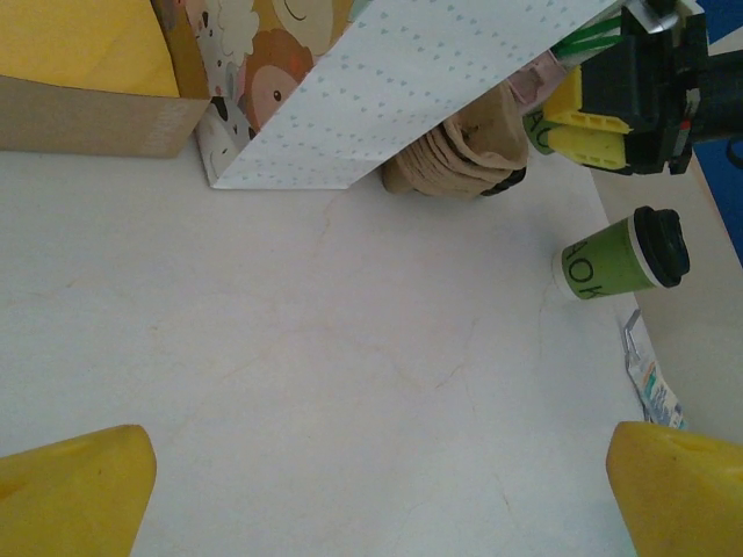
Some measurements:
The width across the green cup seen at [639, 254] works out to 7.3 cm.
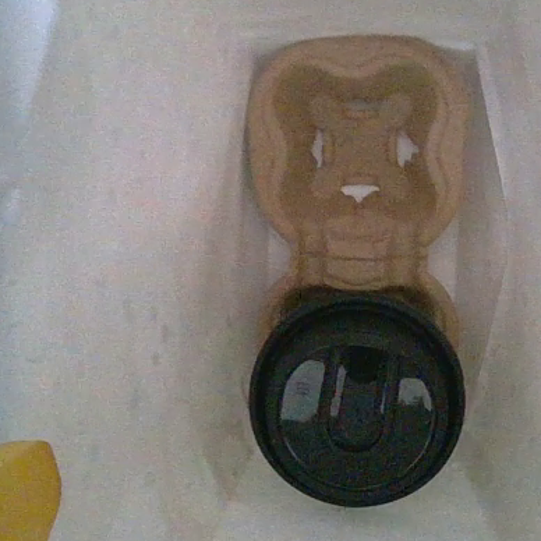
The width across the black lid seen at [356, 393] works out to 8.4 cm.
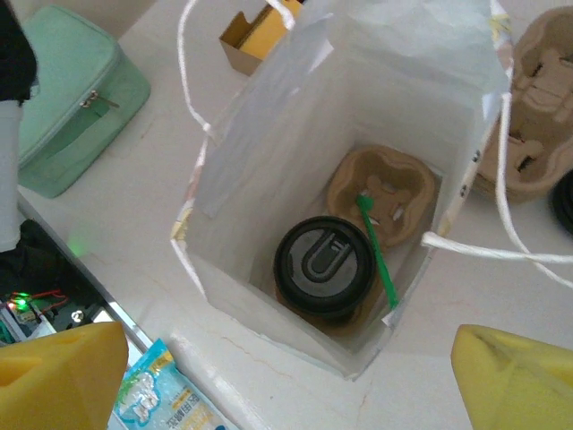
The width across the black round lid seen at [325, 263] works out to 8.6 cm.
